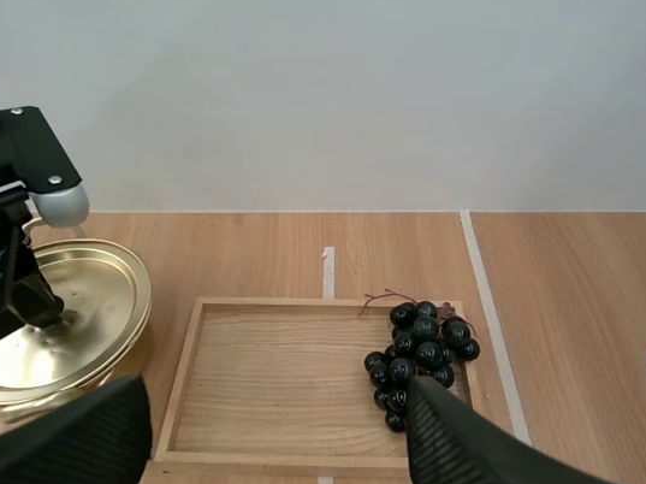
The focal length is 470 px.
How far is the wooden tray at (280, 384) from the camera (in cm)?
40.9
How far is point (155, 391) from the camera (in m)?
0.425
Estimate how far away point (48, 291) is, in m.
0.371
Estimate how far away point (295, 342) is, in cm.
44.7
